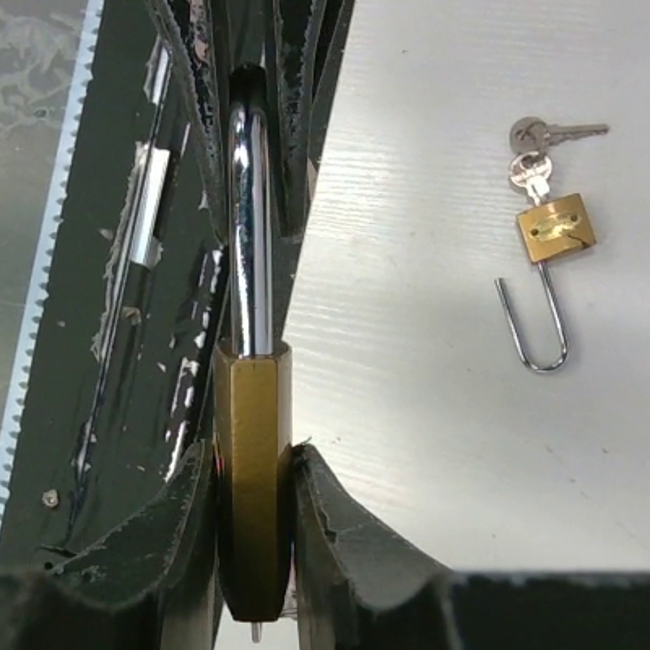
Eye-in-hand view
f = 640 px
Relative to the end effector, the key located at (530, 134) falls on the right.
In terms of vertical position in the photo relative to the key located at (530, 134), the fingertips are further down.
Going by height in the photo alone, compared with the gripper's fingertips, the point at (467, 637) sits lower.
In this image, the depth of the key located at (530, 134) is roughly 0.314 meters.
